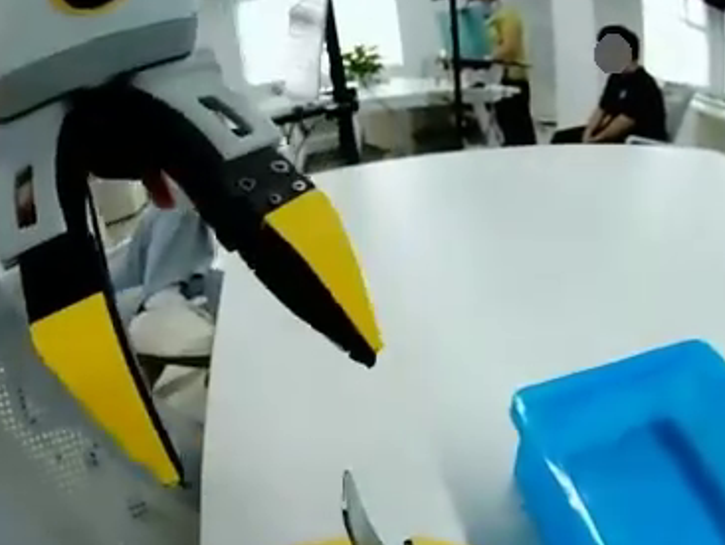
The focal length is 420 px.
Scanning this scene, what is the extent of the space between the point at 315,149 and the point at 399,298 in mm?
2015

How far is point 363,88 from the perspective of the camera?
2610 millimetres

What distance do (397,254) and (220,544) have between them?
294mm

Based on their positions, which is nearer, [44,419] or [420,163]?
[44,419]

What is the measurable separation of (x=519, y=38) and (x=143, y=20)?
203.3 centimetres

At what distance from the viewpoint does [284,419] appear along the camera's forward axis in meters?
0.234

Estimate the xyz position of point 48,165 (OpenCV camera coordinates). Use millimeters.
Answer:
(-90, -35, 93)

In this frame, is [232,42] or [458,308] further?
[232,42]

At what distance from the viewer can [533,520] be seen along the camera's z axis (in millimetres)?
153

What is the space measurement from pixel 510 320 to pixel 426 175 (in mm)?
374

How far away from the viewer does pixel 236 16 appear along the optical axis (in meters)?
3.356

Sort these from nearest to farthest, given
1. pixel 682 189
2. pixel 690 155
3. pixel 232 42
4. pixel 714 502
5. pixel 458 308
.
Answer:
pixel 714 502 → pixel 458 308 → pixel 682 189 → pixel 690 155 → pixel 232 42

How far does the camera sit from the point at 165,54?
0.124 metres

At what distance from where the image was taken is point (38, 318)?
0.259 feet

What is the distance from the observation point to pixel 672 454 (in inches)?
6.34

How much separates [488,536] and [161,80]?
0.739ft

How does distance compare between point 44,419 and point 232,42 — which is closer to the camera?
point 44,419

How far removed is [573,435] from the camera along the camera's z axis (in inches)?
6.71

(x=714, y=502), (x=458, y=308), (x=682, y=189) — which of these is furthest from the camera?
(x=682, y=189)

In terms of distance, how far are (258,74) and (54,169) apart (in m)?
4.135

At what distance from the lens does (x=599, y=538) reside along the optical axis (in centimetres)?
9.8

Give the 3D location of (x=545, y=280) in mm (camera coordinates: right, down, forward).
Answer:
(153, 3, 328)

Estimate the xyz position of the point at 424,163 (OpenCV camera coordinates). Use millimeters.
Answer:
(102, -183, 679)
